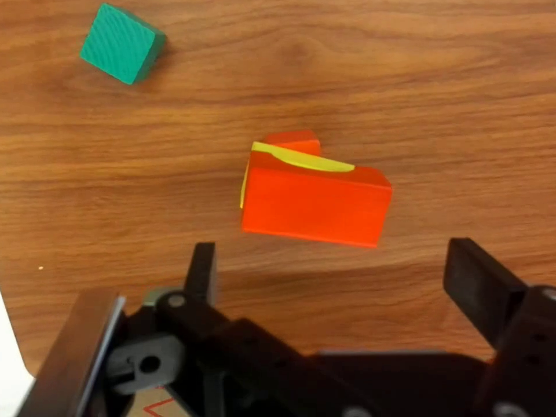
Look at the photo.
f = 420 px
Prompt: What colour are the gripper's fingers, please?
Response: The gripper's fingers are black.

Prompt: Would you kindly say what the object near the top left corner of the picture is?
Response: It is a small green block.

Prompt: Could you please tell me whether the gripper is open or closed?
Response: It is open.

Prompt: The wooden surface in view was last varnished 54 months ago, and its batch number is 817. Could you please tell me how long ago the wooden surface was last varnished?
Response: 54 months ago

Prompt: Checking: how far is the top orange block at column 315, row 202 from my camera right now? I need it in cm.
Response: 17.3 centimetres

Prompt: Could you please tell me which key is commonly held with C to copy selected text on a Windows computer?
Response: The Ctrl key

